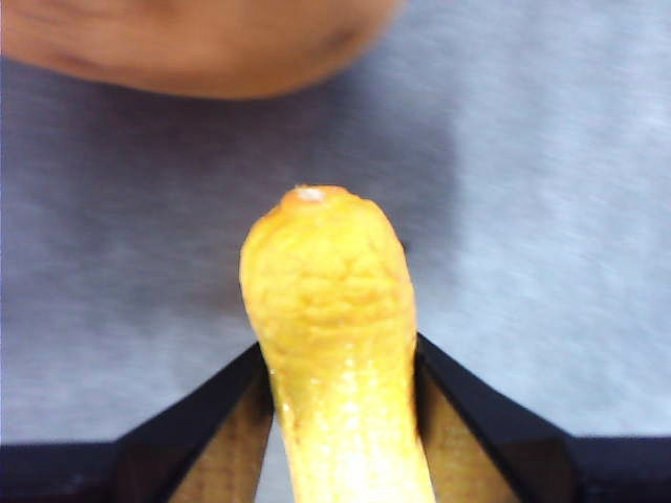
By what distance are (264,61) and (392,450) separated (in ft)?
0.279

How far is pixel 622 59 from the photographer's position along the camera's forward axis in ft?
0.524

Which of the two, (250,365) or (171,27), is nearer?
(171,27)

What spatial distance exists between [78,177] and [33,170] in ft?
0.035

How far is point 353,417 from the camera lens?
0.103m

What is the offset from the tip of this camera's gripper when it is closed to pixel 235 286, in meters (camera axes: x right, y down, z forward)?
(-0.032, -0.017, 0.008)

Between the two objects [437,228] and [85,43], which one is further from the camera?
[437,228]

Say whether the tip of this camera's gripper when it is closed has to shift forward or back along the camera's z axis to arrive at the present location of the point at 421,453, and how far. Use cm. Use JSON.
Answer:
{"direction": "back", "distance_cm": 2.2}

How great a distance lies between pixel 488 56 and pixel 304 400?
0.382 ft

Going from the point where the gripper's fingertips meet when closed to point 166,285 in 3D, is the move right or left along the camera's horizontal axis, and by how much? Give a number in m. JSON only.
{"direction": "left", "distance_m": 0.050}

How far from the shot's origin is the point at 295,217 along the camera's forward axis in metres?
0.098

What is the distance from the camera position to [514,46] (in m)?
0.150

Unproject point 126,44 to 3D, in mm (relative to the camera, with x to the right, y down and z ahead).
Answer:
(-37, -36, 82)

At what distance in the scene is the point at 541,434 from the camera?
0.279 feet

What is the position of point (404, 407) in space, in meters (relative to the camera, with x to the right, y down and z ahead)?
(0.014, 0.035, 0.106)

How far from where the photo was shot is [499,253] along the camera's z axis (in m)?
0.161

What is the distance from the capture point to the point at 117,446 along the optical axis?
8.7 centimetres

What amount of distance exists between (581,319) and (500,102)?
8.4cm

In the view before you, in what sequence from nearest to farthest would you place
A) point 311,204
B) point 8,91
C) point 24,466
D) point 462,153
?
point 24,466 → point 311,204 → point 8,91 → point 462,153

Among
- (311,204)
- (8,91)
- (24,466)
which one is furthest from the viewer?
(8,91)

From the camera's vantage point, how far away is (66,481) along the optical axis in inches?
3.27

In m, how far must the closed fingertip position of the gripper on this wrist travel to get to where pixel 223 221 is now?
0.050

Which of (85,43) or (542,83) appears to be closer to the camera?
(85,43)

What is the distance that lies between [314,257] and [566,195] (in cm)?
10.9

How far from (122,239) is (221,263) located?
0.089 ft

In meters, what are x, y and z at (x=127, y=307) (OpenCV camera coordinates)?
(-0.061, 0.015, 0.134)

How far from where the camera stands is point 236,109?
0.132 m
